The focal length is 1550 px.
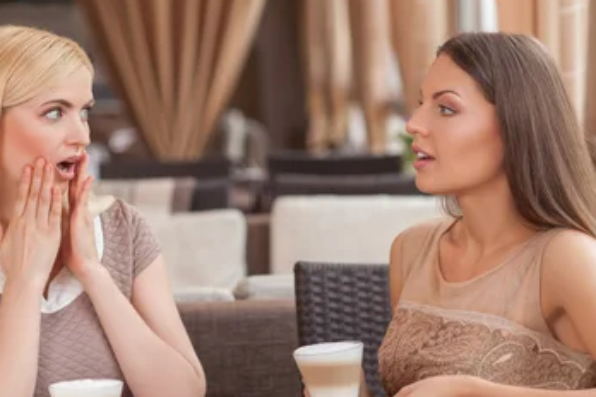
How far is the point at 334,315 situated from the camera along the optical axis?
275cm

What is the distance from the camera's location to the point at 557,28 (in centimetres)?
365

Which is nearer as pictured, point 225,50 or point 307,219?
point 307,219

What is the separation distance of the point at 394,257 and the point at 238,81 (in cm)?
1011

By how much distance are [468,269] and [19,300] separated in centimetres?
64

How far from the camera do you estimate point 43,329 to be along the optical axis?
2312 mm

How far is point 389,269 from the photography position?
2.53 meters

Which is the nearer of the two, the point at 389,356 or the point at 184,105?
the point at 389,356

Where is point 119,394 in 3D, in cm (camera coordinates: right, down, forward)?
(-21, 23, 179)

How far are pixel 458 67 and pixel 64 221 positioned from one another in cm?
63

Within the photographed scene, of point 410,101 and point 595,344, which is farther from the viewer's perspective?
point 410,101

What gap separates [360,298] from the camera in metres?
2.77

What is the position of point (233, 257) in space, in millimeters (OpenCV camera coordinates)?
(-196, 180, 4727)

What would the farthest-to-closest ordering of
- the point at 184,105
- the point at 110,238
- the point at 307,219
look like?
the point at 184,105
the point at 307,219
the point at 110,238

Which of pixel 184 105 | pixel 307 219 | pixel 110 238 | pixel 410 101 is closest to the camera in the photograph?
pixel 110 238

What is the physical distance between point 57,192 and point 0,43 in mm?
277

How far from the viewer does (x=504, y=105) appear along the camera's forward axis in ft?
6.99

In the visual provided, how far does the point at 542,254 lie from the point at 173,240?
2708 mm

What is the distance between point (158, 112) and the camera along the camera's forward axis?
8426 millimetres

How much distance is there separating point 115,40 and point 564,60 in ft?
16.8

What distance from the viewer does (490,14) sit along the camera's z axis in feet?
21.1

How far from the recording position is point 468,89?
84.5 inches

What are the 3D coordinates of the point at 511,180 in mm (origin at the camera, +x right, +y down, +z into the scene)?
(294, -25, 2154)
